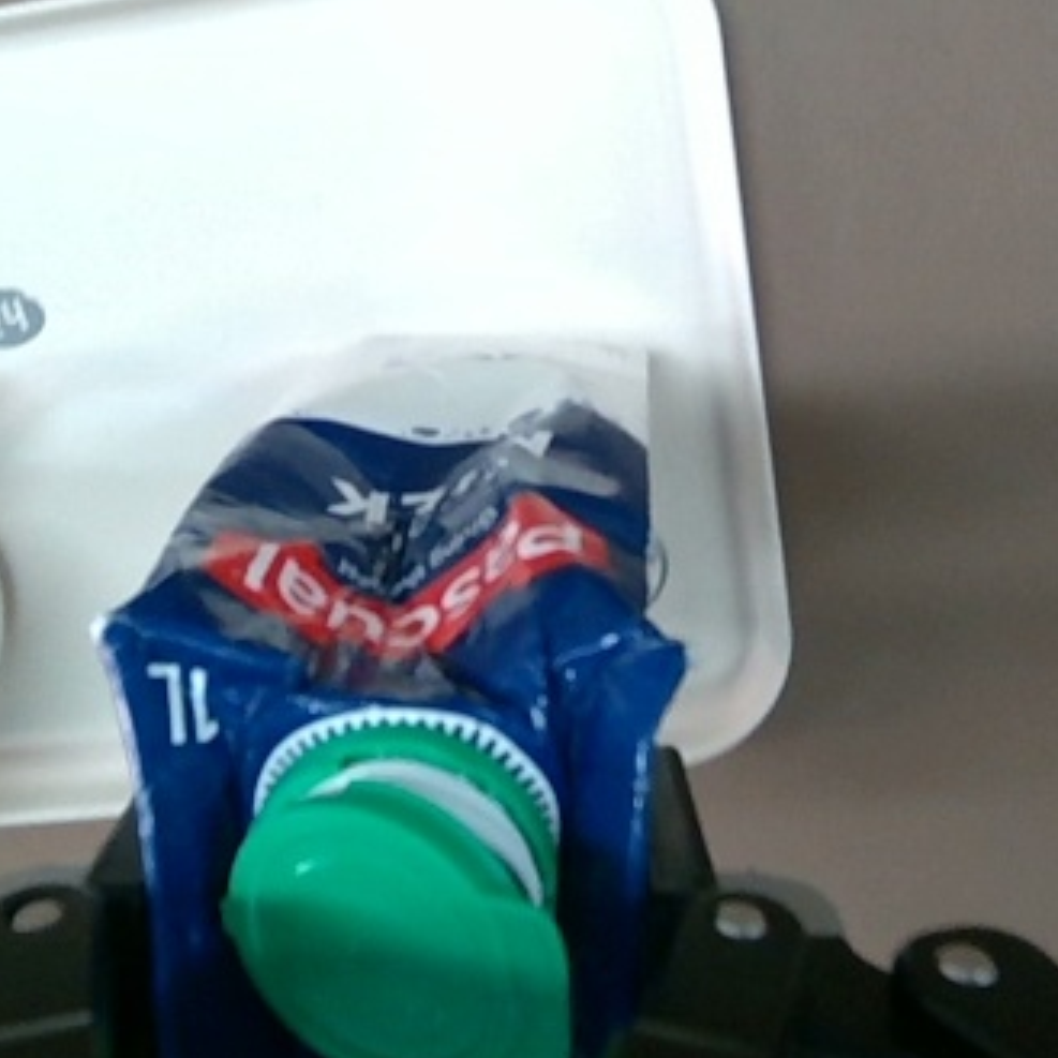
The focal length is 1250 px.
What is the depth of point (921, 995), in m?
0.10
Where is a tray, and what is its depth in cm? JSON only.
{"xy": [101, 213], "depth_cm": 33.5}
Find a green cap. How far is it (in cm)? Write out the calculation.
Pixel: (393, 869)
Edges: (226, 902), (551, 902)
Size in pixels = 551 − 226 = 325 px
True size ≈ 3.1 cm
Distance = focal length × true size ÷ size in pixels = 1250 × 3.1 ÷ 325 = 11.9 cm
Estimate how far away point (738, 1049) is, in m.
0.09
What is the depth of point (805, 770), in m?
0.34
